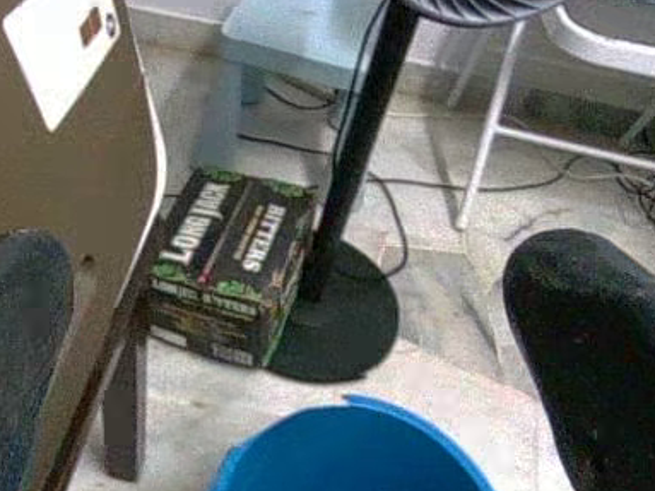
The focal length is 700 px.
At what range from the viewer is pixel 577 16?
1069 mm

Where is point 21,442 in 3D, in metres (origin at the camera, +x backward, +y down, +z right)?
(-0.085, 0.025, -0.039)

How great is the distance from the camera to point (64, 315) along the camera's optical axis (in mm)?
102

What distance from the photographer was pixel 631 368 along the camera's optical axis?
0.08 m

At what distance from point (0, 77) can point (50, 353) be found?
18.2 cm

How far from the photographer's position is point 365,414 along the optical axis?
2.287 feet

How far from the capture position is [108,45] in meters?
0.32

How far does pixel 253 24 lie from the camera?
1.09 meters

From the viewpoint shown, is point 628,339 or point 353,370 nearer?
point 628,339

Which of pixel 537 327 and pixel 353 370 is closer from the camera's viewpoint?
pixel 537 327

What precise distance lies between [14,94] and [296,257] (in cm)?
70.3

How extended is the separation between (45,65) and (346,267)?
0.85 meters

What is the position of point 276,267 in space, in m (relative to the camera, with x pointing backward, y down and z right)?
(-0.892, 0.029, -0.067)

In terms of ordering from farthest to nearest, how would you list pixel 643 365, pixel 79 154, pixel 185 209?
pixel 185 209 > pixel 79 154 > pixel 643 365

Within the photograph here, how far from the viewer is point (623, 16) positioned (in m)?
1.10

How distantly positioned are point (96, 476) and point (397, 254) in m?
0.59

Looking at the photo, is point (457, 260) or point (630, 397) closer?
point (630, 397)

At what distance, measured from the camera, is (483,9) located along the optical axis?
60.9 centimetres

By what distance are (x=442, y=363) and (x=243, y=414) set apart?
1.016 feet

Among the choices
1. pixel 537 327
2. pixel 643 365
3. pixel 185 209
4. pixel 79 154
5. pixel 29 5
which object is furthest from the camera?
pixel 185 209

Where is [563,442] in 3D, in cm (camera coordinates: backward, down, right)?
(-9.3, 2.5, 3.0)

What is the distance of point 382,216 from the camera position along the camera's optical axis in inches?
48.54

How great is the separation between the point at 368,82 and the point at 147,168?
1.550 feet
